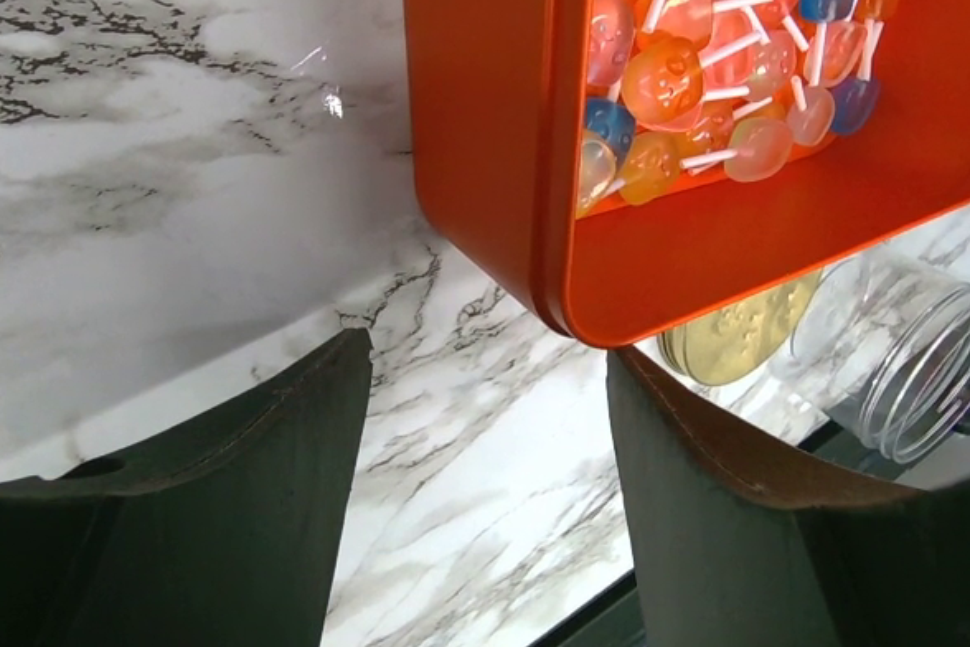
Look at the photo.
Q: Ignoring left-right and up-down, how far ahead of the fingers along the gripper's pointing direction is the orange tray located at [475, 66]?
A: Something like 0.025 m.
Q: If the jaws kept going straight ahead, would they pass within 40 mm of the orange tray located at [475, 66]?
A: no
